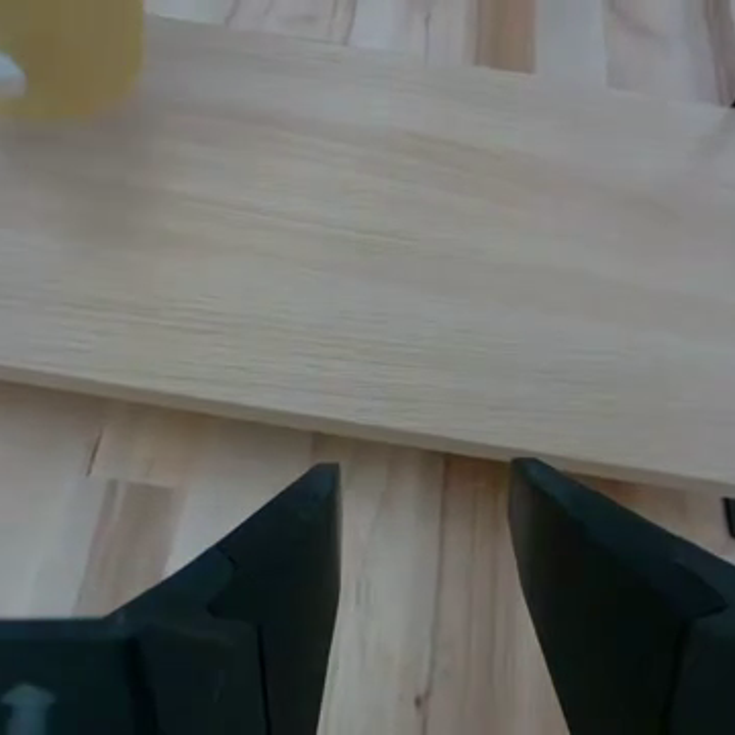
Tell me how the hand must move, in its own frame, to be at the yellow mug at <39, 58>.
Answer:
4.4 in to the left, 3.1 in up, 5.2 in forward
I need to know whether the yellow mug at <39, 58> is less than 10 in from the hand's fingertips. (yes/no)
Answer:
Yes
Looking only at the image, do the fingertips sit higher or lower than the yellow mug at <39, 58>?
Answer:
Lower
